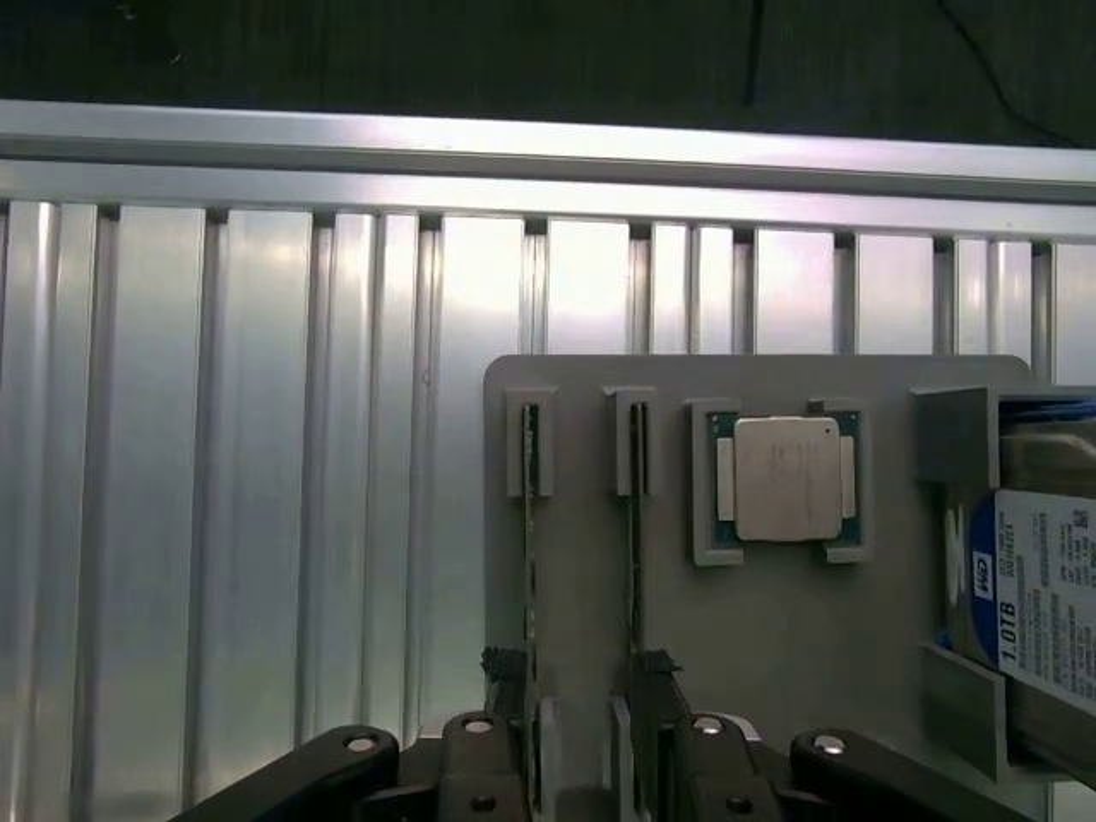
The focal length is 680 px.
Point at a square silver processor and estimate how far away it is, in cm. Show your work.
Location: (785, 478)
Edge pixels: (788, 416), (788, 542)
Size in the image = 542 - 416 = 126 px
Actual size ≈ 4.3 cm
Depth = focal length · actual size / size in the image = 680 · 4.3 / 126 = 23.2 cm
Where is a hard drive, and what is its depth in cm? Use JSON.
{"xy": [1028, 581], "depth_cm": 20.4}
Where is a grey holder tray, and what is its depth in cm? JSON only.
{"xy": [771, 634], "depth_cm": 24.5}
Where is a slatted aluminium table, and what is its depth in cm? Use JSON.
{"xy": [223, 478], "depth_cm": 24.7}
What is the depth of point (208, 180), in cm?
25.1
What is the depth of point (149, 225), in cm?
24.9
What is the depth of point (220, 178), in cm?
25.1
